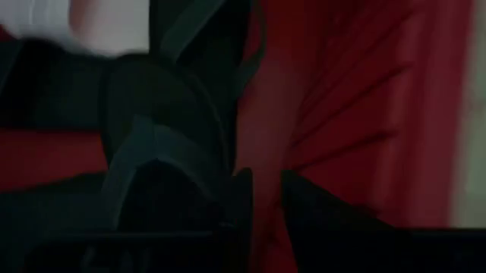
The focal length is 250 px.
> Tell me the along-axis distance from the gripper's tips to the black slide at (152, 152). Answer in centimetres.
Approximately 5.2cm
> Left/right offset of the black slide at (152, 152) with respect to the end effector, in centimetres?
Left by 7.1cm
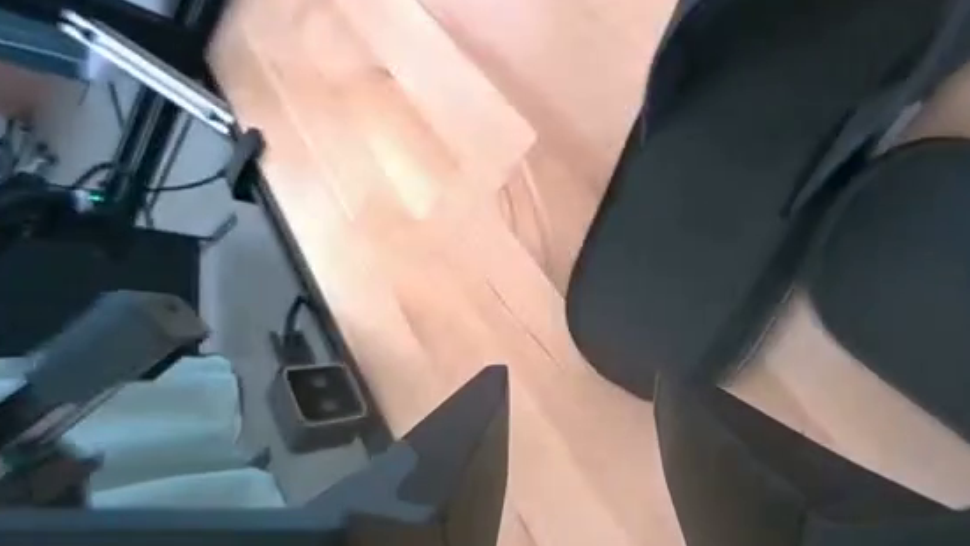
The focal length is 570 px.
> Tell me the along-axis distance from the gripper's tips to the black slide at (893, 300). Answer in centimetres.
Approximately 8.3cm
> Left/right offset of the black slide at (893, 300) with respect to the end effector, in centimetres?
Right by 11.1cm
